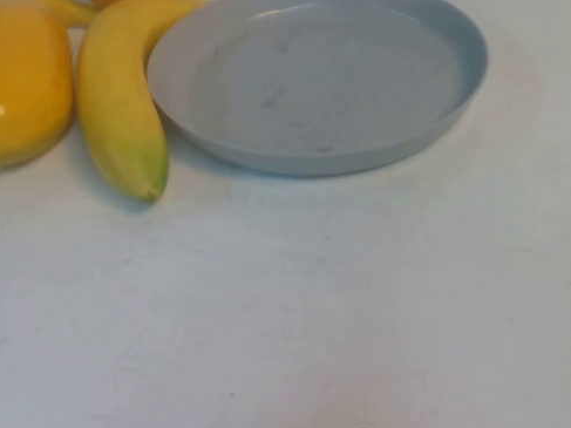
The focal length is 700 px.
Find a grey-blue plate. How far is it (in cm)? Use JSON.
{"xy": [319, 75], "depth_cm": 37.3}
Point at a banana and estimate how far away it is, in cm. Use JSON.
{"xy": [122, 104], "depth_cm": 31.4}
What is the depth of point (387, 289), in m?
0.272
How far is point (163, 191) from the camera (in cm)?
30.0
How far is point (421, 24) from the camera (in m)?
0.399
